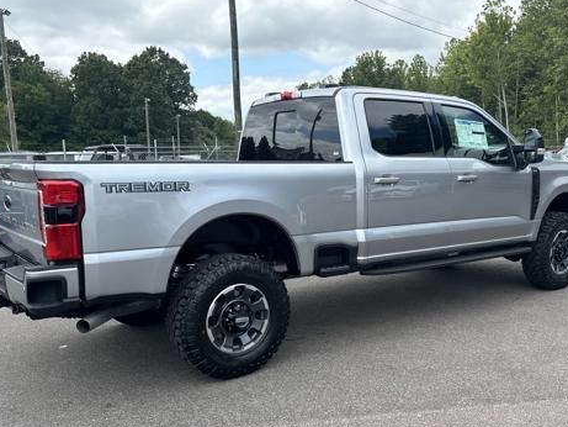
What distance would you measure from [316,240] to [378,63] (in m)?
55.5

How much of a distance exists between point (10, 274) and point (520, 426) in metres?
3.13

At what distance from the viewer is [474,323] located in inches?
200

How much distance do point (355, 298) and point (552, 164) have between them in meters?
2.62

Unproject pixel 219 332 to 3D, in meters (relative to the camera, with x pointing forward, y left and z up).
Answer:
(3.96, 0.44, -0.82)

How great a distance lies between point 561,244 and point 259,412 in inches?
169

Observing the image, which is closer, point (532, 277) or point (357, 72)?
point (532, 277)

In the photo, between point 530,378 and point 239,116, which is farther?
point 239,116

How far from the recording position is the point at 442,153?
17.2 feet

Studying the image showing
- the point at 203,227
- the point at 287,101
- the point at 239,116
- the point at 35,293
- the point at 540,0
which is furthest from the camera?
the point at 540,0

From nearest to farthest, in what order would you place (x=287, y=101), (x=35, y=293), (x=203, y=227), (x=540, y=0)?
(x=35, y=293), (x=203, y=227), (x=287, y=101), (x=540, y=0)

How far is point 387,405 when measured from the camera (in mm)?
3475

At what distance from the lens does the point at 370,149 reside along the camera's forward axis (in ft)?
15.4

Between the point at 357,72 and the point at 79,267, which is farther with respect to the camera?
the point at 357,72

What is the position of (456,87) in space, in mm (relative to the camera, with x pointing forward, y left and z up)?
(56944, -17271, 12632)

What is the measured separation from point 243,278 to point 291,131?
69.8 inches

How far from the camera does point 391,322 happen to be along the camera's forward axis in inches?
206

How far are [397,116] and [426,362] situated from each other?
2159mm

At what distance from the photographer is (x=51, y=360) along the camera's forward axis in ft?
15.0

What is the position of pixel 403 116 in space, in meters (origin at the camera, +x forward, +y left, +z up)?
(5.10, -1.07, 0.86)

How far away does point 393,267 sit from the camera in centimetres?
484

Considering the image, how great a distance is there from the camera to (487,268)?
756 cm

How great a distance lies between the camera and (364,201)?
4.58 metres
